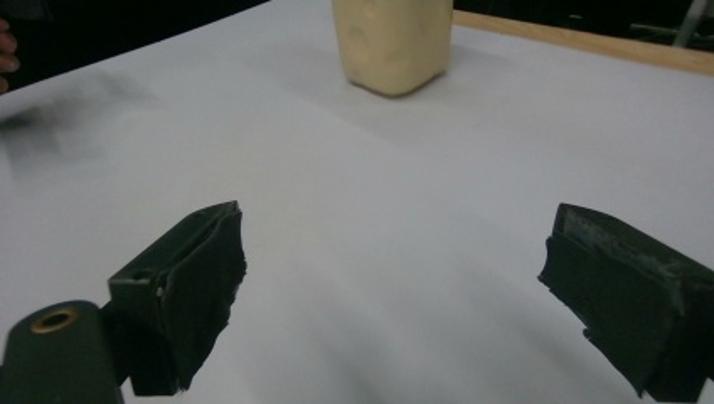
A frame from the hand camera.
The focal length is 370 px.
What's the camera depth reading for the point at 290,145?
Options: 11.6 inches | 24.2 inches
11.6 inches

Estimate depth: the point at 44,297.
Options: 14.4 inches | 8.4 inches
8.4 inches

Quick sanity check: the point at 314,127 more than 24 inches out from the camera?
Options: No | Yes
No

